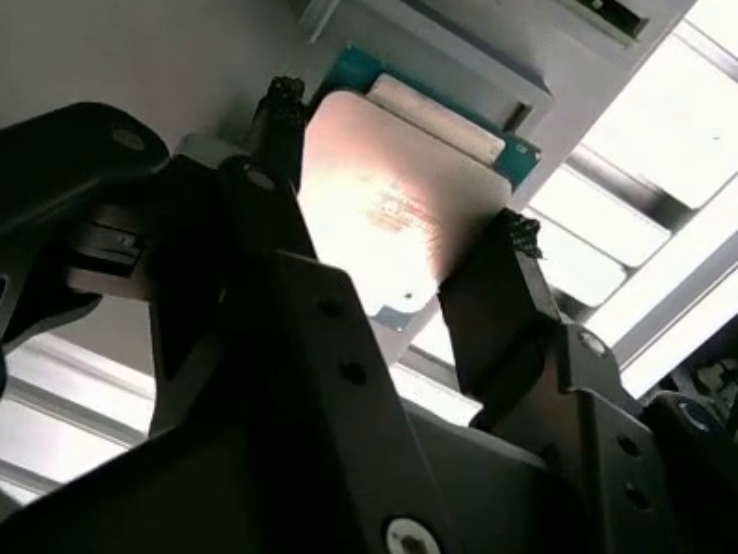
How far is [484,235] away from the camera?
15.0 centimetres

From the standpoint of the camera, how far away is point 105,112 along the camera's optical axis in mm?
106

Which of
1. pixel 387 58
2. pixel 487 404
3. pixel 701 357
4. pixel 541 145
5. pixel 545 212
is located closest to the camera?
pixel 487 404

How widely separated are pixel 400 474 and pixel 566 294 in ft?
0.530

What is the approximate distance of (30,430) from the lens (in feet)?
0.803

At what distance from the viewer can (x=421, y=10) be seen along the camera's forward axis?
0.524 ft

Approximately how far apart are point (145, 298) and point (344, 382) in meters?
0.042

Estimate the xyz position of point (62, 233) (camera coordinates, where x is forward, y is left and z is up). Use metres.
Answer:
(0.096, 0.041, 0.006)

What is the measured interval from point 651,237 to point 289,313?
15.4 centimetres

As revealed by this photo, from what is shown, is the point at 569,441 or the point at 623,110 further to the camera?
the point at 623,110

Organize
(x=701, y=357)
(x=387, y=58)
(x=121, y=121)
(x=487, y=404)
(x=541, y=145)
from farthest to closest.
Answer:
(x=701, y=357)
(x=541, y=145)
(x=387, y=58)
(x=487, y=404)
(x=121, y=121)

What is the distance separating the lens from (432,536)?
0.066 metres

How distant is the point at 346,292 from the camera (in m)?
0.090

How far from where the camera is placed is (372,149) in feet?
0.450

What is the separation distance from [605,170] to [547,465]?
11.9 cm

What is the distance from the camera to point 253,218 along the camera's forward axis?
0.099 m

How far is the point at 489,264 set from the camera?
0.145m

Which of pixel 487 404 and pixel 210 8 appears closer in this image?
pixel 487 404

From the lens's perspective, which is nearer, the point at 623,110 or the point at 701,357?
the point at 623,110

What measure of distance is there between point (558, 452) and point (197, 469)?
0.049m

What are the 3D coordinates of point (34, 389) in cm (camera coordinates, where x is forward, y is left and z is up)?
(23.6, 10.9, -3.7)

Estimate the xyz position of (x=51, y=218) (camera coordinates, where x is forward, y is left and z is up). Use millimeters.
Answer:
(89, 39, 7)

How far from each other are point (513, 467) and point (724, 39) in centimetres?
13.5
